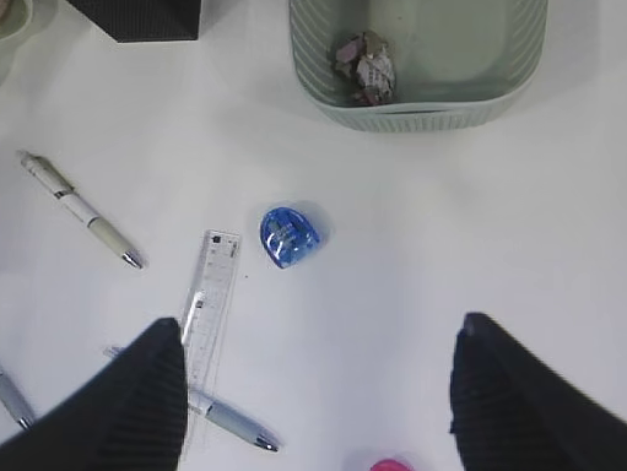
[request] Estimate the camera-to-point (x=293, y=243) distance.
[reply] 428 millimeters.
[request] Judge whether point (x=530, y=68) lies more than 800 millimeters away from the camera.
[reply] No.
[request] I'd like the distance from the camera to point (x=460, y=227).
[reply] 420 millimeters.
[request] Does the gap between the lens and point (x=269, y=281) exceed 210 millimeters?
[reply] Yes.
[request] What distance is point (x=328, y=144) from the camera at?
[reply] 448 millimeters.
